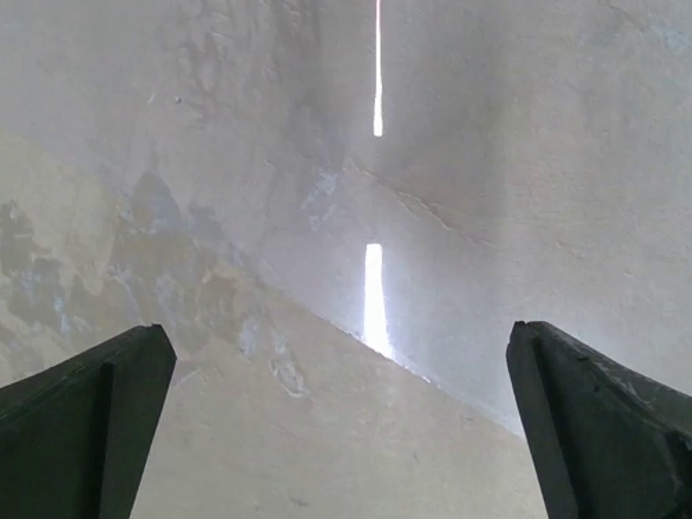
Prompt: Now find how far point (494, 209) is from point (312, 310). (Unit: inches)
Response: Estimated: 3 in.

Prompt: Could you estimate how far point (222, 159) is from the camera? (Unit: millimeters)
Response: I'd say 241 mm.

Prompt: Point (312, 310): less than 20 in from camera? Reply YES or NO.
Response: YES

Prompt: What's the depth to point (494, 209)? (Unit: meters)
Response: Maybe 0.21 m.

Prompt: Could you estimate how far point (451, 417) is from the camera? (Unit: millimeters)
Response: The depth is 232 mm.

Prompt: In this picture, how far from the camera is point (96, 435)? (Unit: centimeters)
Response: Maybe 11 cm.

